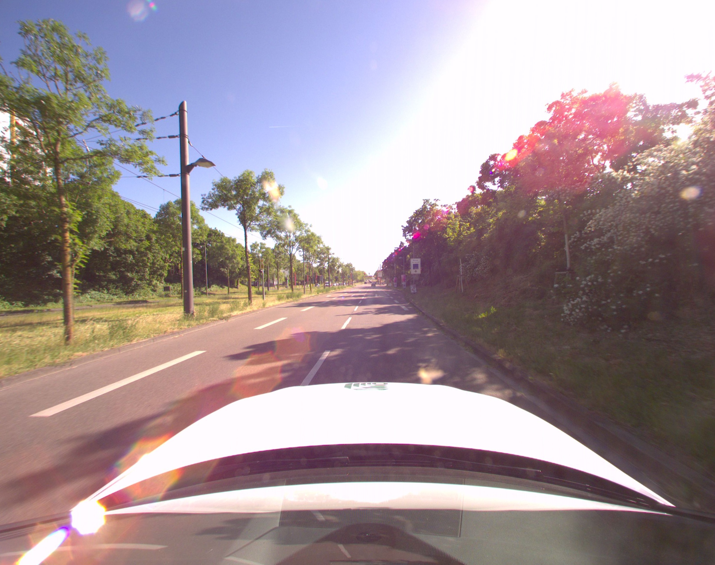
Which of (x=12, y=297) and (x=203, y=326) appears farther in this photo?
(x=12, y=297)

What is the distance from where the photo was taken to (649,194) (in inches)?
209

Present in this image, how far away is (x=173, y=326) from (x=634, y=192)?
12.3m

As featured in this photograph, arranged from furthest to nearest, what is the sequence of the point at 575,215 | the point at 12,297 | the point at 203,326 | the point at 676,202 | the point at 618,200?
the point at 12,297 → the point at 575,215 → the point at 203,326 → the point at 618,200 → the point at 676,202

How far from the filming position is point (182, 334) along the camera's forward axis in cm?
813

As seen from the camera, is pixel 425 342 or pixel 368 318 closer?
pixel 425 342

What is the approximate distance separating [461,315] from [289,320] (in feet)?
22.4

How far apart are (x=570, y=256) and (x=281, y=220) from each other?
14133 mm

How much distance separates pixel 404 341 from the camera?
22.5ft

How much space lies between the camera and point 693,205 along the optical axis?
185 inches

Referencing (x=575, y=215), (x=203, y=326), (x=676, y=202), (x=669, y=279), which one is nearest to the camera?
(x=676, y=202)

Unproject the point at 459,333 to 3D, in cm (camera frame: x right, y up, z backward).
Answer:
(261, -141, -722)

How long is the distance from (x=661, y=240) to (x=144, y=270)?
142 ft

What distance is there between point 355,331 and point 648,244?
730 cm

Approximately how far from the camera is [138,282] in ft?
109

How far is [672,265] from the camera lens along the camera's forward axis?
5581 millimetres

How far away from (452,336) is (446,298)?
1041 cm

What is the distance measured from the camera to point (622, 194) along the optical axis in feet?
20.5

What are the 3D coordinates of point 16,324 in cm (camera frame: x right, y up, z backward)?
(-1420, -177, -1097)

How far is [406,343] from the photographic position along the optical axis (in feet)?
22.1

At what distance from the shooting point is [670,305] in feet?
18.8

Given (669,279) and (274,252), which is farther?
(274,252)

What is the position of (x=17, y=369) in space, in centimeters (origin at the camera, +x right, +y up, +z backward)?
(-572, -145, -443)
